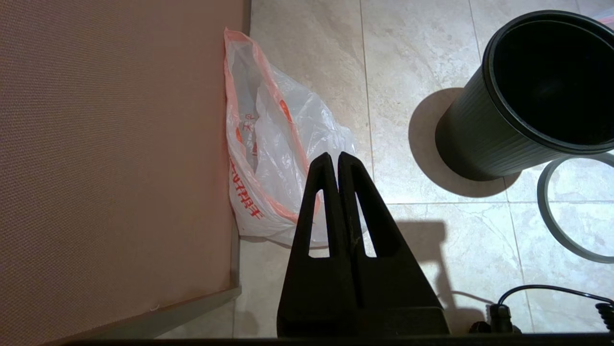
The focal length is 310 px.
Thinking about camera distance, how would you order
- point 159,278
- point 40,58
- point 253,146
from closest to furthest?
1. point 40,58
2. point 159,278
3. point 253,146

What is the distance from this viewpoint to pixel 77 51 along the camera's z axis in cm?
20.4

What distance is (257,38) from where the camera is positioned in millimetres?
855

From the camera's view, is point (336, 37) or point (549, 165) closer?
point (549, 165)

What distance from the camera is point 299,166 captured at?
57.9 cm

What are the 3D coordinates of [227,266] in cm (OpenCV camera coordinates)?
(-14.0, 16.3, 56.4)

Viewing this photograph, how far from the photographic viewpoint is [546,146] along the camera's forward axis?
45.7 centimetres

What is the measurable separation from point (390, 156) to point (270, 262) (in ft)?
1.211

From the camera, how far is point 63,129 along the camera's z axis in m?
0.191

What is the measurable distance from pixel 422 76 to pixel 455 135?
257mm

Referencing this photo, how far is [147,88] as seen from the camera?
28.8cm

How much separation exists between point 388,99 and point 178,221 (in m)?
0.630

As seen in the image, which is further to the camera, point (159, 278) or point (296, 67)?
point (296, 67)

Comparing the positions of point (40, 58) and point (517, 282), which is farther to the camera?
point (517, 282)

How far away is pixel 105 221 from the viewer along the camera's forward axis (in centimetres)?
22.7

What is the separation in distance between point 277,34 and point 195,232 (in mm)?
658

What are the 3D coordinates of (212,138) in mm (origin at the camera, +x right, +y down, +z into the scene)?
(-139, -57, 468)

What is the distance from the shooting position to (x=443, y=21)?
89.9 centimetres

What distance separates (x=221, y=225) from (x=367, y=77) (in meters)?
0.548

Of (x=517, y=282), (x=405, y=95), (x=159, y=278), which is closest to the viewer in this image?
(x=159, y=278)

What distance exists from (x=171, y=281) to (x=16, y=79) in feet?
0.768

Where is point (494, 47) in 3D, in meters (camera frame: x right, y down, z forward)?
(0.301, -0.205, 0.494)

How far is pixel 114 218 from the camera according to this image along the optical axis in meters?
0.239
